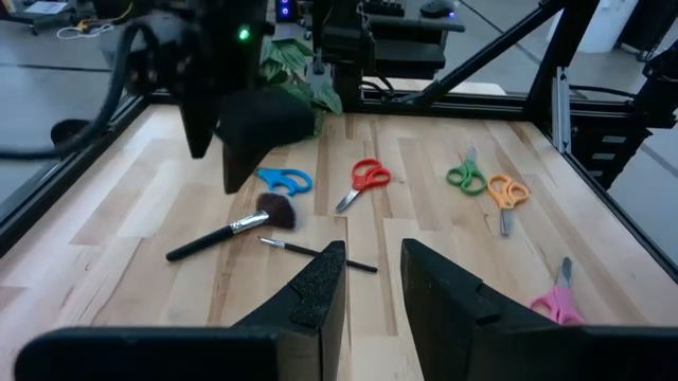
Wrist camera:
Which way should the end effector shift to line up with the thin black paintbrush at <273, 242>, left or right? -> left
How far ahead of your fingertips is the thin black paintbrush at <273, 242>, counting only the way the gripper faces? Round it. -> 25 cm
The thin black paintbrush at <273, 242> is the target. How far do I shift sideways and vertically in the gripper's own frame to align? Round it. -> 9 cm to the left; 13 cm down
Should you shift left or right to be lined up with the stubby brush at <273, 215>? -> left
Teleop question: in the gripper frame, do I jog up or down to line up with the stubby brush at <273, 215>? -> down
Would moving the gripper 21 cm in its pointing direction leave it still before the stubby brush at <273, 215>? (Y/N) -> Y
